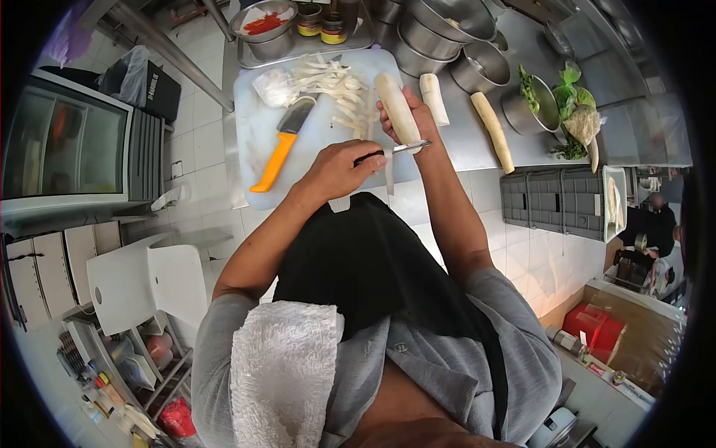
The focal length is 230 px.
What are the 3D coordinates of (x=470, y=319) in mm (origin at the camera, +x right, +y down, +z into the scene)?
(125, 96, 197)

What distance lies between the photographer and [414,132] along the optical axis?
1.139ft

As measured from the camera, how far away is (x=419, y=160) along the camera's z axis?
1.231 ft

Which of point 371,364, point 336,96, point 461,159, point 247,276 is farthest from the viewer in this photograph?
point 461,159

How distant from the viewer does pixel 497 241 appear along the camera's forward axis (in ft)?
4.711

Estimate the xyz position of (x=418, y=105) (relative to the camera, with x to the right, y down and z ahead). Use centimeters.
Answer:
(12.5, -21.4, 35.7)

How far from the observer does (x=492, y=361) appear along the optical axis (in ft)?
0.509

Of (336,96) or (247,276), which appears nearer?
(247,276)

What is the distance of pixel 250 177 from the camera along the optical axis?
45.2 centimetres

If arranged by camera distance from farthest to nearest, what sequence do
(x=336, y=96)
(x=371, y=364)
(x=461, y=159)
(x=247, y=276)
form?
1. (x=461, y=159)
2. (x=336, y=96)
3. (x=247, y=276)
4. (x=371, y=364)

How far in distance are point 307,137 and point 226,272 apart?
0.302 metres

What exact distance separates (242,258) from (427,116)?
0.386m

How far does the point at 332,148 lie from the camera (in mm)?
325

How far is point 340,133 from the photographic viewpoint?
45.4cm

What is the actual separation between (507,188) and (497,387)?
5.128ft

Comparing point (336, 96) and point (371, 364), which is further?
point (336, 96)

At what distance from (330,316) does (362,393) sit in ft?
0.224

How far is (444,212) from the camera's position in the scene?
35.5cm

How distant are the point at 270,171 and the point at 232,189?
129mm

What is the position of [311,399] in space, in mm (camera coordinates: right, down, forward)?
(-25, 118, 122)

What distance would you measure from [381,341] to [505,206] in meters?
1.607

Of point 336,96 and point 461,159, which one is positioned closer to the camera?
point 336,96

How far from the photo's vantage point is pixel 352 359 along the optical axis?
16.5cm
